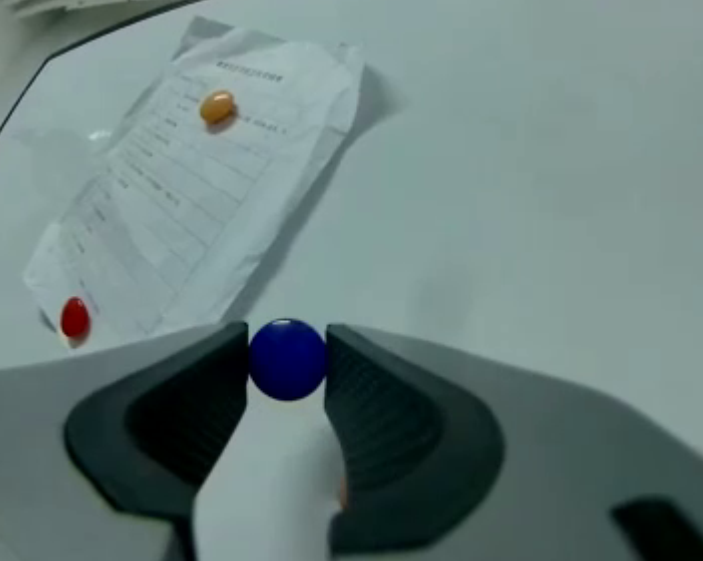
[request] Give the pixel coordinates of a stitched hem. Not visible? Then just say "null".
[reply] null
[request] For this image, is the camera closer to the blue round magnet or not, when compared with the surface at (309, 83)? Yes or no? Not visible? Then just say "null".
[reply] yes
